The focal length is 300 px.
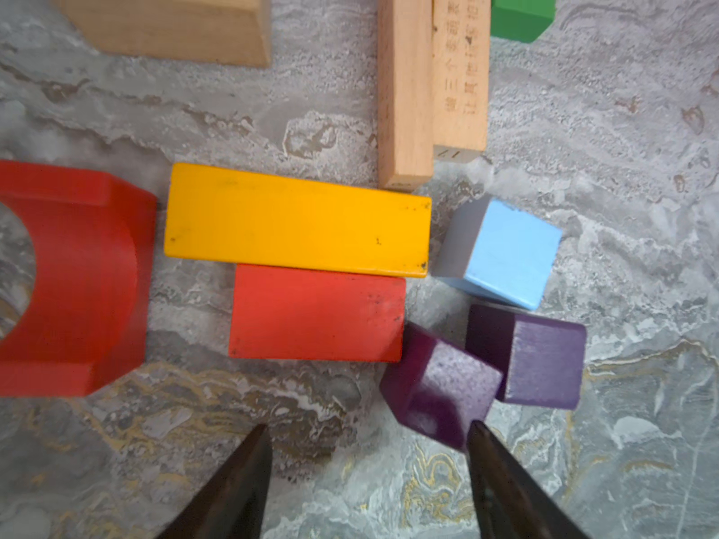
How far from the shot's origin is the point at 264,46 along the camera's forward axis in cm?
10.7

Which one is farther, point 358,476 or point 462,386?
point 358,476

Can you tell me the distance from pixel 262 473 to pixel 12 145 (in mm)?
132

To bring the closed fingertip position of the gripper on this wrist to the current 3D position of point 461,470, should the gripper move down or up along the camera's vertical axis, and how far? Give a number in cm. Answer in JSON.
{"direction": "down", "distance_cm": 3.3}

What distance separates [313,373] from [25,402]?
0.317 ft

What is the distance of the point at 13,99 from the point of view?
4.21 inches

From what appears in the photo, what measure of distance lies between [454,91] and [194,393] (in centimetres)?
14.6

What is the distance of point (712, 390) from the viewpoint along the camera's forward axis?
0.154 metres

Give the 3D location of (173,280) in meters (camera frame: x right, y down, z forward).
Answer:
(-0.068, 0.004, 0.114)

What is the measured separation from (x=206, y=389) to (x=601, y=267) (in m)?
0.183

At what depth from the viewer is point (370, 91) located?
4.95 inches

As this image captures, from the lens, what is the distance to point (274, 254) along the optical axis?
0.105 metres

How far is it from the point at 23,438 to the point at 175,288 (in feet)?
0.216

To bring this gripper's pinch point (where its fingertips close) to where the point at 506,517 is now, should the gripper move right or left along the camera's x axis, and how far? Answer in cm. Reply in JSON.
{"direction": "right", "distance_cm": 3.0}

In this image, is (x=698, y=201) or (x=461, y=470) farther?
(x=698, y=201)

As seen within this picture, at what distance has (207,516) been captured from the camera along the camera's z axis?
64mm

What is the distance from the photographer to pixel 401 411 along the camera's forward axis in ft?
0.323

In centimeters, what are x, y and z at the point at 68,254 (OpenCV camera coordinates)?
(-8.9, -0.4, 9.7)

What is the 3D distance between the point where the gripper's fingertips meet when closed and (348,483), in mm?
44

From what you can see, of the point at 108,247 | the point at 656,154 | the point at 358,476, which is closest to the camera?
the point at 108,247

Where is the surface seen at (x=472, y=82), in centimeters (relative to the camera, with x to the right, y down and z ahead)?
(4.5, -6.9, 11.7)

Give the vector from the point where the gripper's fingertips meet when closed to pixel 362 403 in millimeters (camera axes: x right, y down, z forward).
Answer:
(-2, 2, 29)

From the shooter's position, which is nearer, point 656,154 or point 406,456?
point 406,456

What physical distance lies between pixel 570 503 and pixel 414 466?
8.2cm

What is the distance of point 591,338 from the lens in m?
0.142

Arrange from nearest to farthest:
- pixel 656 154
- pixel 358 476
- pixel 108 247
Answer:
pixel 108 247, pixel 358 476, pixel 656 154

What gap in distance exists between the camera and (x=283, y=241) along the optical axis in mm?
106
